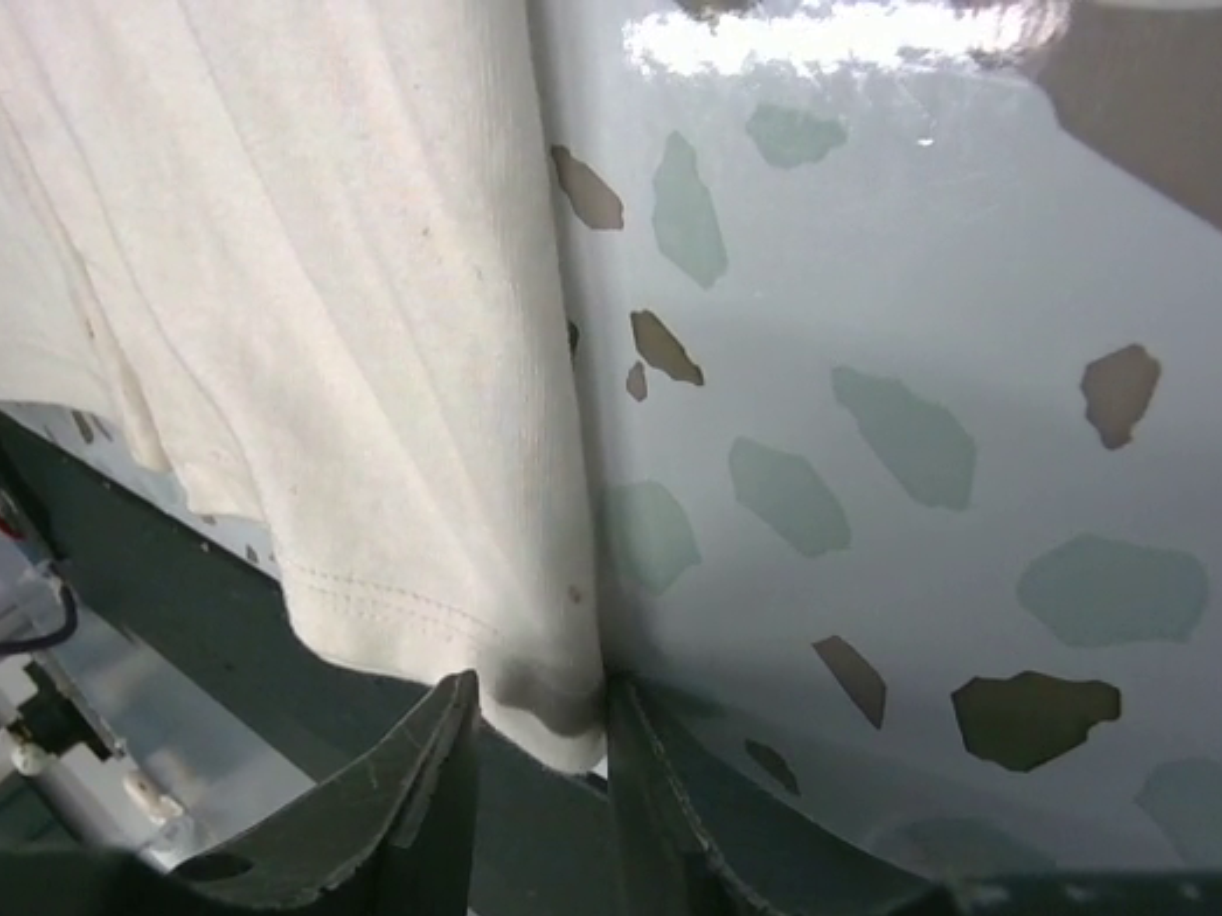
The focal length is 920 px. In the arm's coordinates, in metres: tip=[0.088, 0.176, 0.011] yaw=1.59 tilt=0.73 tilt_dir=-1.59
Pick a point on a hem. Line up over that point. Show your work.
Hem: pixel (398, 622)
Where the gripper would land: (542, 685)
Error right in the image ≈ -0.029 m
Error up in the image ≈ -0.003 m
Image right, in the arm's axes = (cos(yaw), sin(yaw)) = (cos(1.59), sin(1.59)) = (-0.019, 1.000)
Image up, in the arm's axes = (-sin(yaw), cos(yaw)) = (-1.000, -0.019)
Move = error right × image right + error up × image up = -0.029 × (-0.019, 1.000) + (-0.003) × (-1.000, -0.019) = (0.004, -0.029) m
New position = tip + move = (0.088, 0.176) + (0.004, -0.029) = (0.092, 0.147) m
Length of the move = √(0.004² + (-0.029)²) = 0.029 m
Lined up already (within 0.02 m)? 0.029 ≥ 0.02, so no
